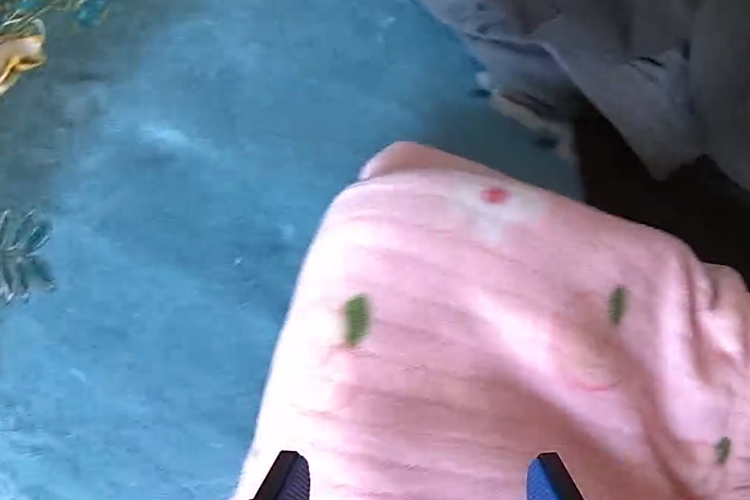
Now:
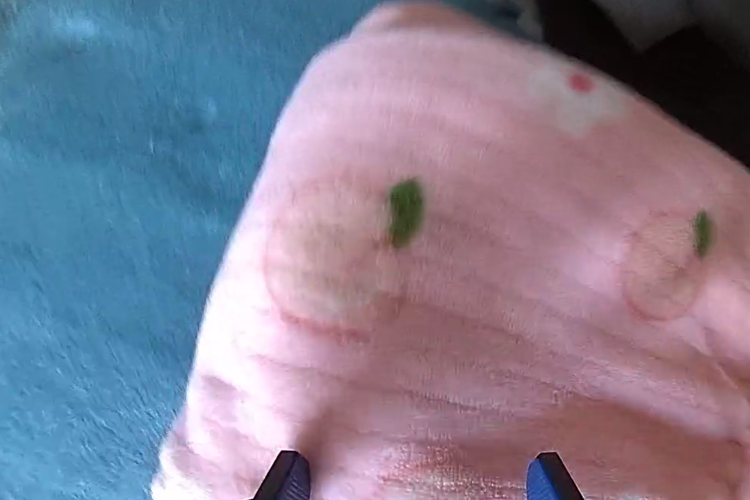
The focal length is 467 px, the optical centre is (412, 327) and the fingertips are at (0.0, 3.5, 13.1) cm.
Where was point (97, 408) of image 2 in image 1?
[181, 474]
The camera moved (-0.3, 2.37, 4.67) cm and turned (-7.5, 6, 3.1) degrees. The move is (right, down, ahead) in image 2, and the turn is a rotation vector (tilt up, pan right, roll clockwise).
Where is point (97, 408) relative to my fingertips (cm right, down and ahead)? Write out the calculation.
Same point in image 1: (181, 474)
Lens distortion: too large to triangulate
Depth by eye: about 18.9 cm
Right of the camera: about -15.6 cm
Down from the camera: about 4.0 cm
From the fingertips = (right, down, depth) - fingertips = (-15.6, 4.0, 18.9) - (0.0, 3.5, 13.1) = (-15.6, 0.5, 5.8) cm
Between the fingers? no
